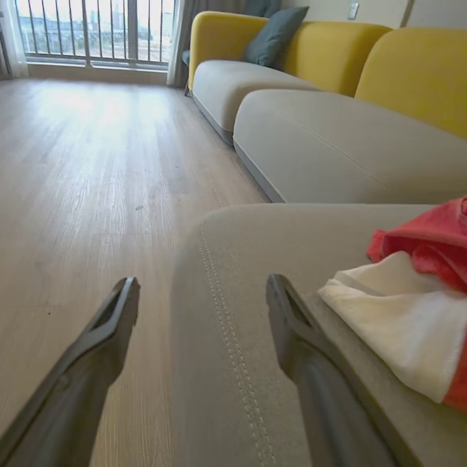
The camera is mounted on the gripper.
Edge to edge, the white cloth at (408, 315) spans 110 mm.
